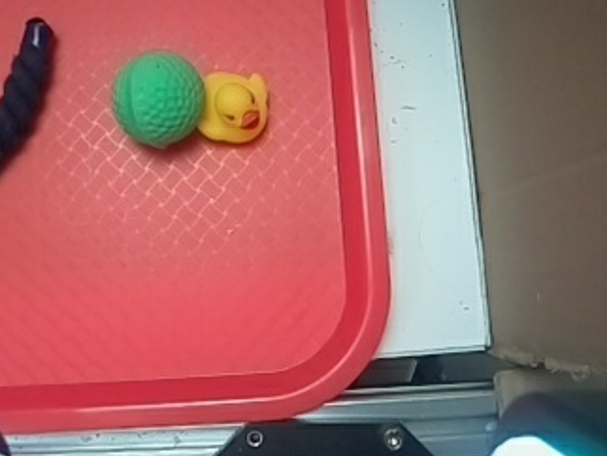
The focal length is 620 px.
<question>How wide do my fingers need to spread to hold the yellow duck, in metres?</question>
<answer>0.028 m</answer>
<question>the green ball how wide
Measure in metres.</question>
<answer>0.040 m</answer>
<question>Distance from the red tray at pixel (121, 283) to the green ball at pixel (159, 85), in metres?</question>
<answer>0.093 m</answer>
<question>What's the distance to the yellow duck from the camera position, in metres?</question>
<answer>0.269 m</answer>
